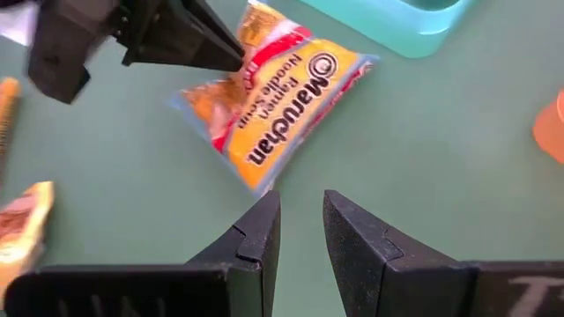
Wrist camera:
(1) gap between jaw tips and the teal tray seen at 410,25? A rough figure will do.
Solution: approx. 15 centimeters
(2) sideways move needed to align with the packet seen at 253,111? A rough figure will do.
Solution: 3 centimeters to the left
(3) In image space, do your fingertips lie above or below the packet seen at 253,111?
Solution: below
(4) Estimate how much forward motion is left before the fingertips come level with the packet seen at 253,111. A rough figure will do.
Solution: approx. 12 centimeters
